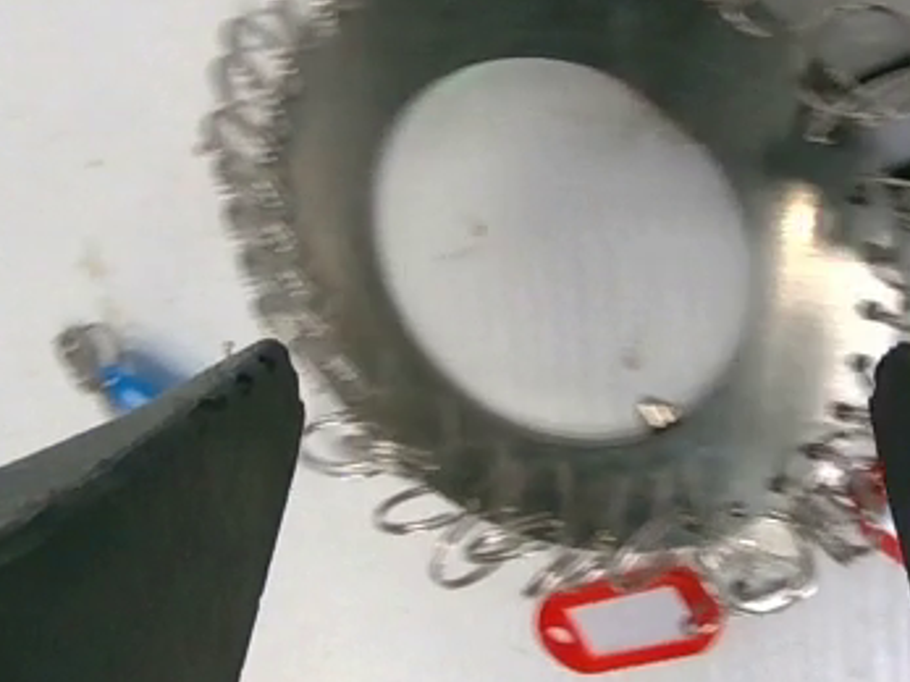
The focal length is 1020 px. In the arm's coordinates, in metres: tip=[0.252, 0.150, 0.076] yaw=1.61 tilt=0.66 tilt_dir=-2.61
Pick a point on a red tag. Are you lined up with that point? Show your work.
Red tag: pixel (601, 628)
Spot straight below the gripper: (693, 246)
Gap right in the image ≈ -0.019 m
Gap up in the image ≈ -0.097 m
Image right, in the arm's axes = (cos(yaw), sin(yaw)) = (cos(1.61), sin(1.61)) = (-0.039, 0.999)
Image up, in the arm's axes = (-sin(yaw), cos(yaw)) = (-0.999, -0.039)
Move = gap right * image right + gap up * image up = -0.019 * (-0.039, 0.999) + (-0.097) * (-0.999, -0.039) = (0.098, -0.015) m
Target = tip + move = (0.252, 0.150) + (0.098, -0.015) = (0.350, 0.135) m
Distance to move = sqrt(0.098^2 + (-0.015)^2) = 0.099 m
Lined up (within 0.02 m)? 0.099 >= 0.02, so no
